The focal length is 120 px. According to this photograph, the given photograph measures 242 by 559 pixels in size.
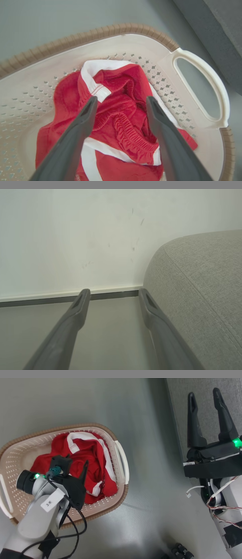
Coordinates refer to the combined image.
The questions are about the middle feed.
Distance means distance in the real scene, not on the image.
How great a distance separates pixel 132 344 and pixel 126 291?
0.764 ft

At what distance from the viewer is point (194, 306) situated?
171mm

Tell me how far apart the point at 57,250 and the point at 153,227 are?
0.36 metres

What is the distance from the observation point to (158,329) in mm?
68

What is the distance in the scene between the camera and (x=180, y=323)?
0.18 m

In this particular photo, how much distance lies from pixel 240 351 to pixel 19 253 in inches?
25.25

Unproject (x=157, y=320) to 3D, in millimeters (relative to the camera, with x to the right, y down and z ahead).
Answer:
(23, 25, 73)

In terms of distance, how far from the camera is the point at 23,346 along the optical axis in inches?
17.45

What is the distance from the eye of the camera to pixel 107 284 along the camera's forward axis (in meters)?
0.56

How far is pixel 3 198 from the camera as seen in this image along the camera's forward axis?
363mm

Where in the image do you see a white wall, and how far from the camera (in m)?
(45, 239), 0.438 m

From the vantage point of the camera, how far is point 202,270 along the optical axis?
0.642 feet

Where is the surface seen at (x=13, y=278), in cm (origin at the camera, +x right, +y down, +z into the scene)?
(-48.0, -0.5, 52.5)

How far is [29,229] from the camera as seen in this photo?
41.7 centimetres

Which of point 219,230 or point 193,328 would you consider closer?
point 193,328

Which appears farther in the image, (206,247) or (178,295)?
(206,247)

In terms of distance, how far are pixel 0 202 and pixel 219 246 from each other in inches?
23.67

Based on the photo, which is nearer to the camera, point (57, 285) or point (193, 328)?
point (193, 328)
